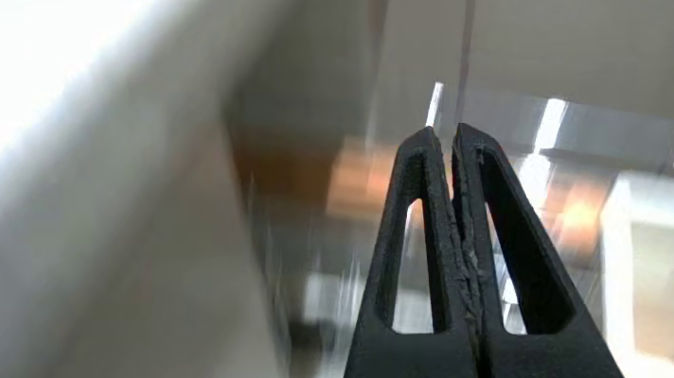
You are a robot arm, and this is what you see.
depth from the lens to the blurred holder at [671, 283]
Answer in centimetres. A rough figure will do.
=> 42 centimetres
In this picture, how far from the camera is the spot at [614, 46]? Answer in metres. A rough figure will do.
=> 0.57 metres
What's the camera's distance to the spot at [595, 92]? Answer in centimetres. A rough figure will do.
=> 61 centimetres
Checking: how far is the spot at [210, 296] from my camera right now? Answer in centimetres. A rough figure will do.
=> 29 centimetres
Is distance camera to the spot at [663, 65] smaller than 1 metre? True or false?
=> true
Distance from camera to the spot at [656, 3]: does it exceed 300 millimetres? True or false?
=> true
